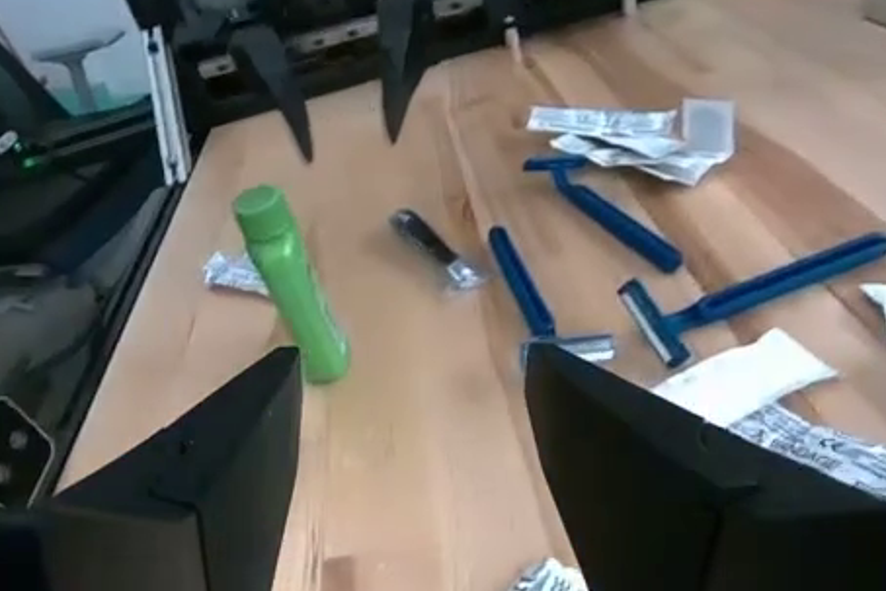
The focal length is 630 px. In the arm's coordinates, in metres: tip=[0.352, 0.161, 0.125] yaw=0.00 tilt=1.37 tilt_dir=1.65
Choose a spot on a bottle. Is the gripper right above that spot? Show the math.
Bottle: at (289, 285)
Where the gripper would land: below the picture
Offset right in the picture ≈ -0.067 m
Offset up in the picture ≈ 0.138 m
Picture right, in the arm's axes = (cos(yaw), sin(yaw)) = (cos(0.00), sin(0.00)) = (1.000, 0.000)
Picture up, in the arm's axes = (-sin(yaw), cos(yaw)) = (0.000, 1.000)
Move = offset right × picture right + offset up × picture up = -0.067 × (1.000, 0.000) + 0.138 × (0.000, 1.000) = (-0.067, 0.138) m
Target = tip + move = (0.352, 0.161) + (-0.067, 0.138) = (0.285, 0.299) m
Distance to move = √((-0.067)² + 0.138²) = 0.153 m
Lined up (within 0.02 m)? 0.153 ≥ 0.02, so no
